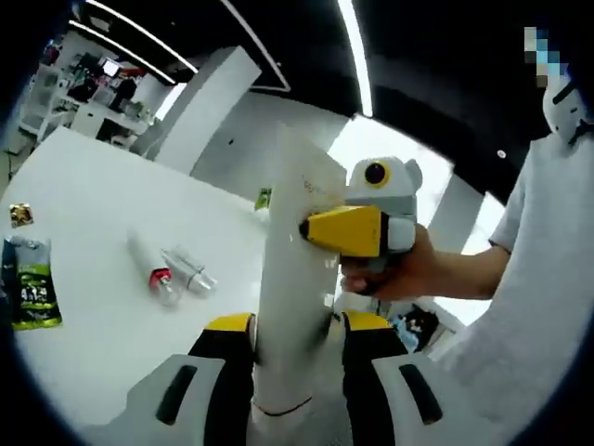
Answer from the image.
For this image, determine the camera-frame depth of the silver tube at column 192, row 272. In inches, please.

That's 12.5 in.

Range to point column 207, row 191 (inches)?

Depth: 43.9 in.

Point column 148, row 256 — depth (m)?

It's roughly 0.250 m from the lens.

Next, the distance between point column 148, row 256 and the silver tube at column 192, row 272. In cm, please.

It's about 9.2 cm.

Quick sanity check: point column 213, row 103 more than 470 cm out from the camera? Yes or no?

no

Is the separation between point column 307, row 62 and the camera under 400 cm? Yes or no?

yes

